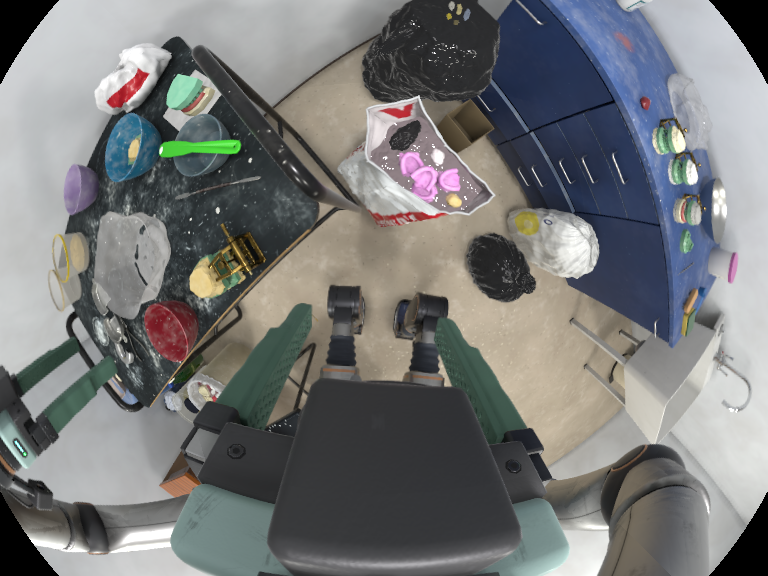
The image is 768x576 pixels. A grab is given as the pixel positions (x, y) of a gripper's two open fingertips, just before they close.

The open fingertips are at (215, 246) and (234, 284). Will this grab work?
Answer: Yes

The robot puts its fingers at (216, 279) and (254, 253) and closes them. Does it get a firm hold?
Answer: No

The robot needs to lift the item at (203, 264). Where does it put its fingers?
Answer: [[202, 248], [237, 281]]

